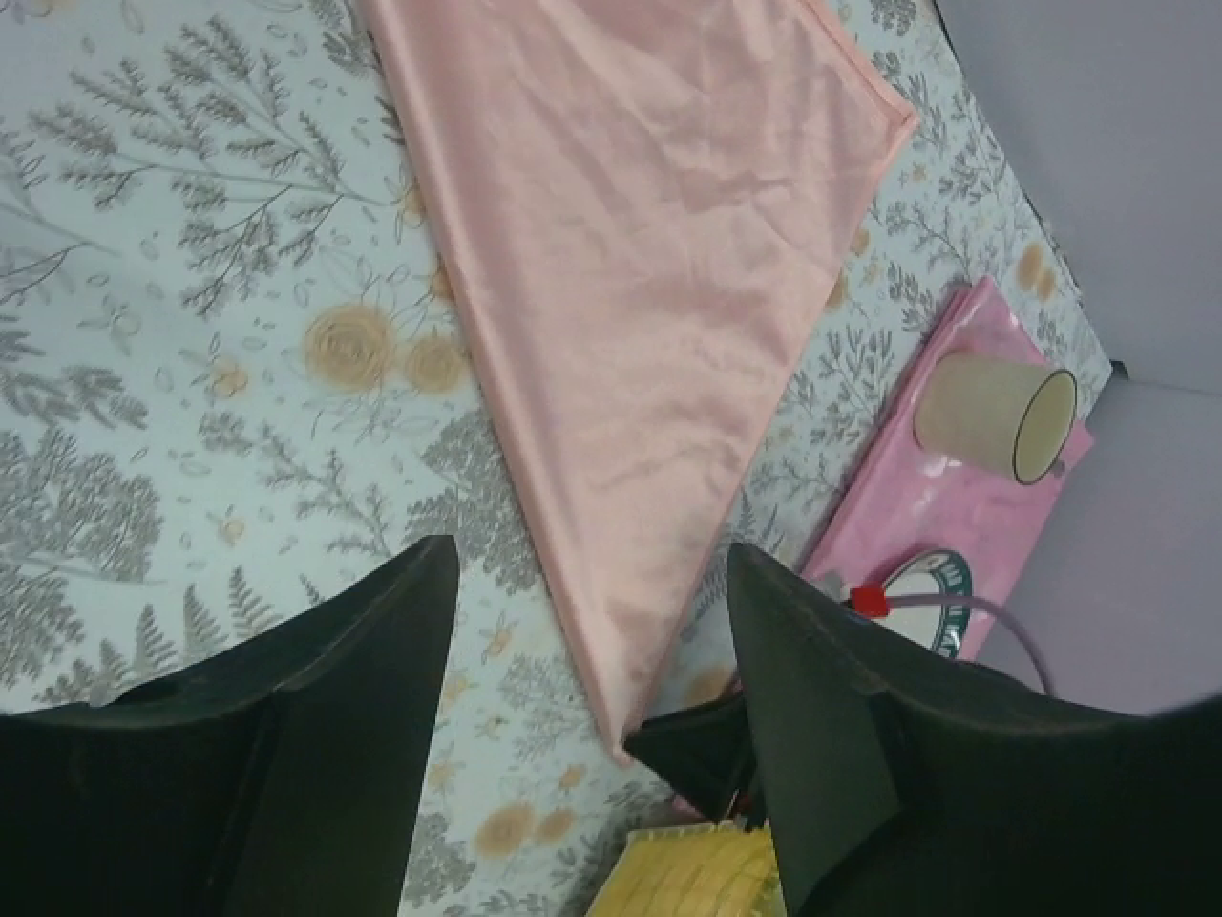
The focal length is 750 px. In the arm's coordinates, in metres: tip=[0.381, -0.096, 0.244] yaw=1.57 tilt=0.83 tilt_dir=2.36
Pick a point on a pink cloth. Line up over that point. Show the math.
Pink cloth: at (652, 172)
Where the gripper would land: (280, 374)
Error right in the picture ≈ 0.194 m
Error up in the picture ≈ 0.085 m
Picture right, in the arm's axes = (cos(yaw), sin(yaw)) = (cos(1.57), sin(1.57)) = (0.001, 1.000)
Picture up, in the arm's axes = (-sin(yaw), cos(yaw)) = (-1.000, 0.001)
Move = error right × picture right + error up × picture up = 0.194 × (0.001, 1.000) + 0.085 × (-1.000, 0.001) = (-0.085, 0.194) m
Goal = tip + move = (0.381, -0.096) + (-0.085, 0.194) = (0.296, 0.098) m
Length of the move = √((-0.085)² + 0.194²) = 0.212 m
Lined up already (within 0.02 m)? 0.212 ≥ 0.02, so no
